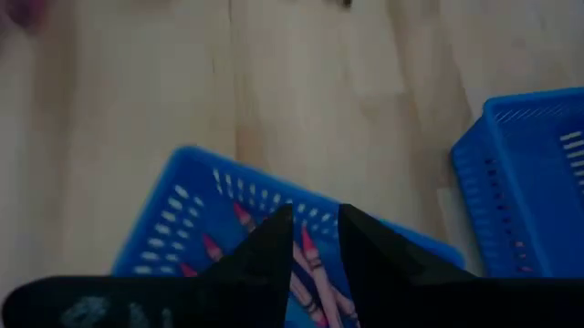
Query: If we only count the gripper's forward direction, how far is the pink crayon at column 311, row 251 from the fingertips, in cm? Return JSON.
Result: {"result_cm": 5.6}
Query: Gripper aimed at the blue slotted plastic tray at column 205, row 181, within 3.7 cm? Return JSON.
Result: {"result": false}
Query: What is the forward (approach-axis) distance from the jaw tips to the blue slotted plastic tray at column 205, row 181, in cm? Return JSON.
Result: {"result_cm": 5.7}
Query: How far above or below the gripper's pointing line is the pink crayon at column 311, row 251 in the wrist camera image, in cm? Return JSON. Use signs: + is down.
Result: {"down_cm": 5.6}
